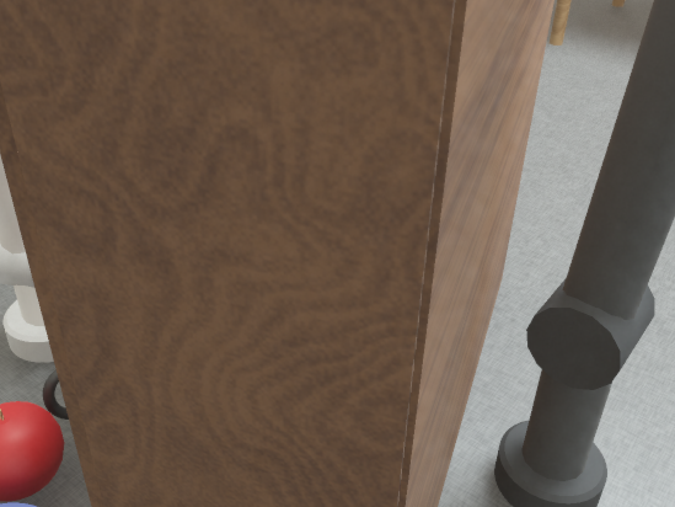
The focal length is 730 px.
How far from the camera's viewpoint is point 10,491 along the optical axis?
56.4 centimetres

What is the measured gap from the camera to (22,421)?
574mm

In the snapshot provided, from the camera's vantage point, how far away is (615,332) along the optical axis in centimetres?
48.4

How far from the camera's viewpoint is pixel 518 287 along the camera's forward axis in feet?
2.815

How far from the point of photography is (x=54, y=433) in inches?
23.20

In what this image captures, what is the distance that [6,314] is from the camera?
73.8 centimetres

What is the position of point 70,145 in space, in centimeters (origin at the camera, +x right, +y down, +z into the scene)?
(-11.2, -4.5, 30.2)

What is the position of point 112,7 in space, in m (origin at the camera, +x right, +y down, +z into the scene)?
(-0.081, -0.089, 0.259)

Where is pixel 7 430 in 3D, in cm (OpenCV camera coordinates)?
(-25.9, 13.8, 56.6)

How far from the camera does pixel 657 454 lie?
659 millimetres

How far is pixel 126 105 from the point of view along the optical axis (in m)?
0.281

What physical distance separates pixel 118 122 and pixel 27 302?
19.09 inches

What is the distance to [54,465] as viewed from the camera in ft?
1.925
